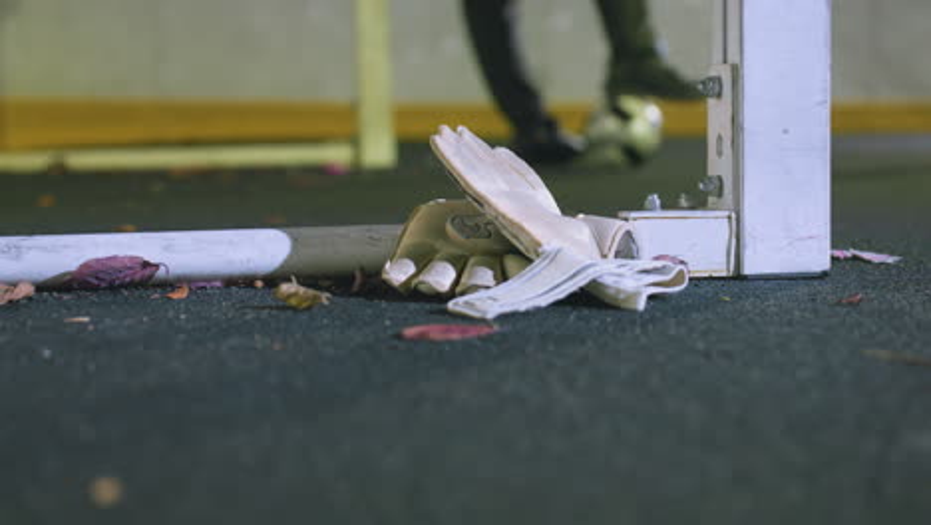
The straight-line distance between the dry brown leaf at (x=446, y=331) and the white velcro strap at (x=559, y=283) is 0.15 m.
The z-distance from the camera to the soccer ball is 3.28 m.
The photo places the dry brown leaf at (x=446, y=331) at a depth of 1.28 m.
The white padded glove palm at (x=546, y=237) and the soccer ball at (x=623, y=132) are 1.87 m apart.
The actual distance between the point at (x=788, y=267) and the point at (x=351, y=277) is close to 0.44 m.
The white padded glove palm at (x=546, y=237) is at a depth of 1.45 m.
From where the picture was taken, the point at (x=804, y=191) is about 1.57 m away.
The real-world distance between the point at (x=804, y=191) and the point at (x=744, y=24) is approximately 0.18 m.
